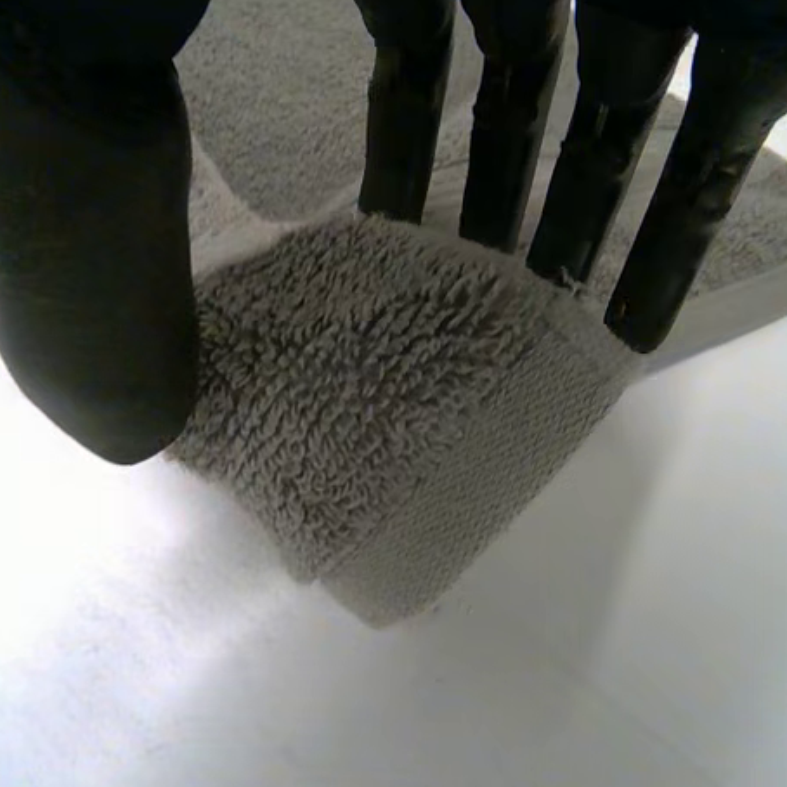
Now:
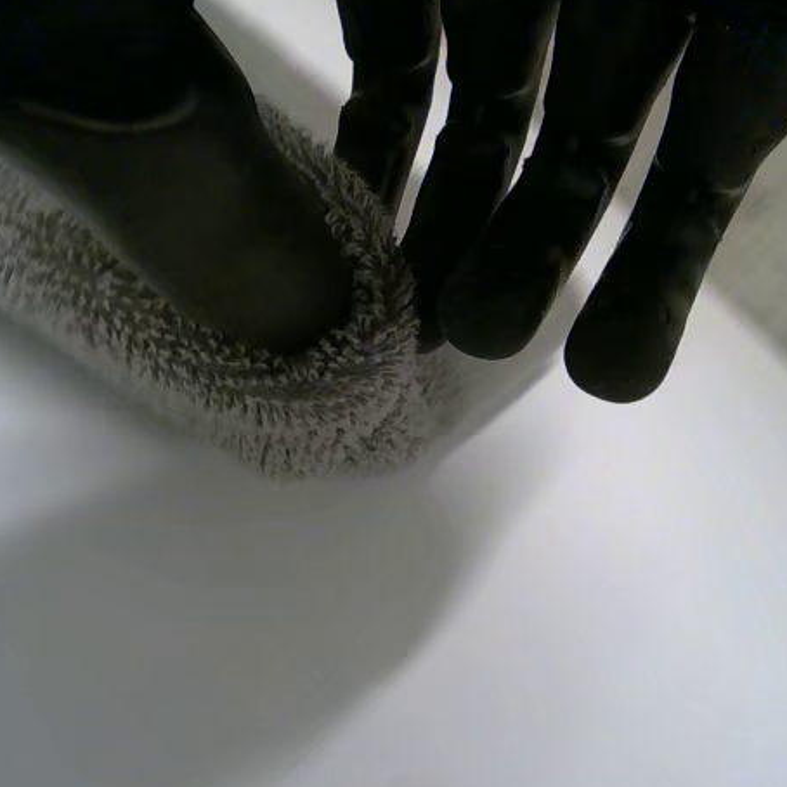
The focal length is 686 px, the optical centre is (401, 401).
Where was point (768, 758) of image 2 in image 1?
out of view
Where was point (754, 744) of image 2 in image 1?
out of view
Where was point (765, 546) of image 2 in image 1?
out of view
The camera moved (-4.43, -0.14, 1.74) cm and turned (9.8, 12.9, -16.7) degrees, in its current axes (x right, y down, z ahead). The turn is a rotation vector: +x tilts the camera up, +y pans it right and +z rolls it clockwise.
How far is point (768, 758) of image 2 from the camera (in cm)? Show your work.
In image 1: out of view, so can't triangulate
Depth by eye ≈ 26.7 cm
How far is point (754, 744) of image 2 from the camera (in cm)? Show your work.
In image 1: out of view, so can't triangulate
Depth by eye ≈ 26.8 cm
